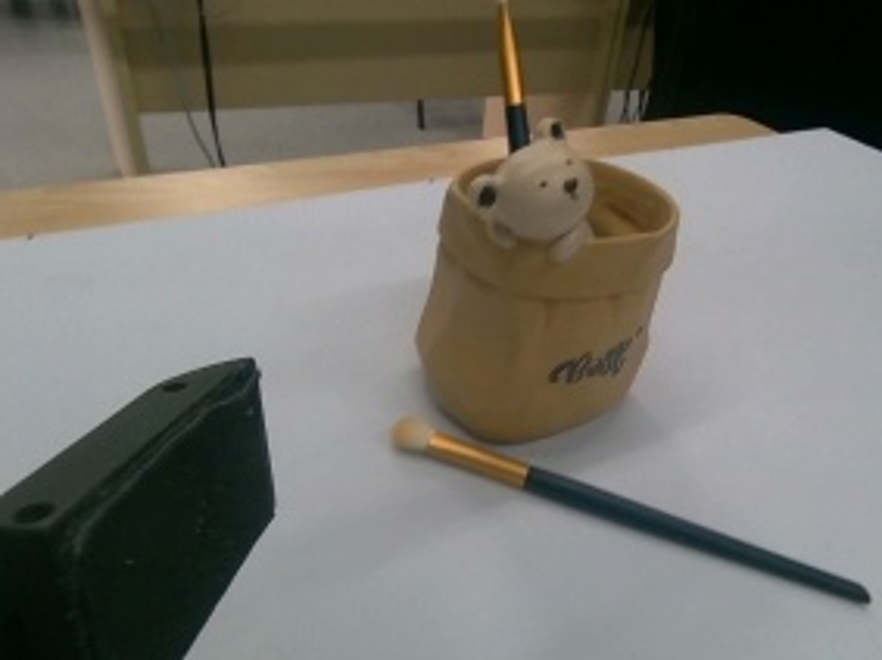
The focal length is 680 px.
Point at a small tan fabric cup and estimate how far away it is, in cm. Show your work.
Position in the image: (531, 337)
Opposite edges: (434, 279), (648, 323)
Size in pixels = sqrt((648 - 434)^2 + (323 - 279)^2) = 218 px
Real size: about 7.3 cm
Depth = focal length * real size / size in pixels = 680 * 7.3 / 218 = 22.8 cm
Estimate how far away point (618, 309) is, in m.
0.215
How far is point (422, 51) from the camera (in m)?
1.574
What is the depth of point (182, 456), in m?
0.069
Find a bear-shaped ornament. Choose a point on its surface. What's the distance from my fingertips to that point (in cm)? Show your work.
Where the fingertips would meet: at (591, 385), depth: about 11.2 cm
Bear-shaped ornament: at (531, 197), depth: about 17.6 cm
Forward = object depth - fingertip depth = 17.6 - 11.2 = 6.4 cm
Right of the fingertips: about -1.0 cm
Down from the fingertips: about -4.8 cm
Straight-line distance = sqrt(forward^2 + right^2 + down^2) = sqrt(6.4^2 + (-1.0)^2 + (-4.8)^2) = 8.1 cm
